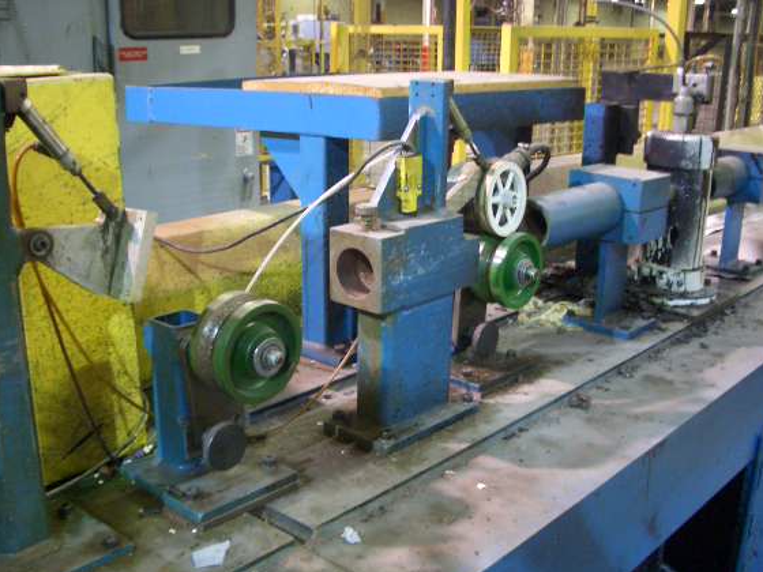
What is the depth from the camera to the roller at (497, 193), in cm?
218.0
